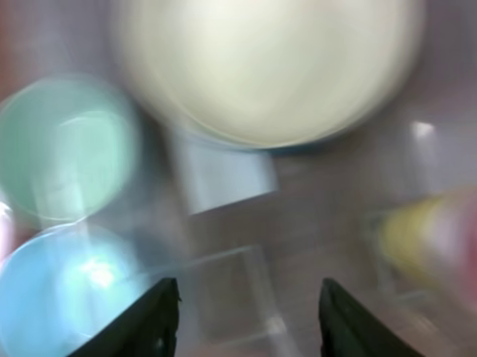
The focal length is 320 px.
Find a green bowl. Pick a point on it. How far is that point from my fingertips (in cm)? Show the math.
Where the fingertips would meet: pixel (247, 293), depth ≈ 9.5 cm
Green bowl: pixel (62, 145), depth ≈ 29.9 cm
Ahead = object depth - fingertip depth = 29.9 - 9.5 = 20.4 cm
Right of the fingertips ≈ -17.5 cm
Down from the fingertips ≈ -6.6 cm
Distance = √(ahead² + right² + down²) = √(20.4² + (-17.5)² + (-6.6)²) = 27.7 cm
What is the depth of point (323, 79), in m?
0.263
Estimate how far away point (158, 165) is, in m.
0.293
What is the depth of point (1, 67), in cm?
31.3
